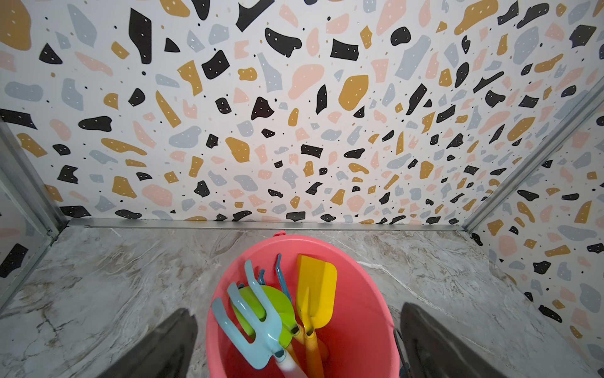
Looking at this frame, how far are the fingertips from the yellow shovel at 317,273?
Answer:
195 millimetres.
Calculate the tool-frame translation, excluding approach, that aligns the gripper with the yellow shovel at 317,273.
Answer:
Right: 26 millimetres / down: 126 millimetres.
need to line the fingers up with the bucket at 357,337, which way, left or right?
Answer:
Right.
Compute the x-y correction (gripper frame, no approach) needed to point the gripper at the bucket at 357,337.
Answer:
Right: 82 millimetres / down: 207 millimetres.
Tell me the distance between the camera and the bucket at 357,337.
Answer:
293 millimetres.
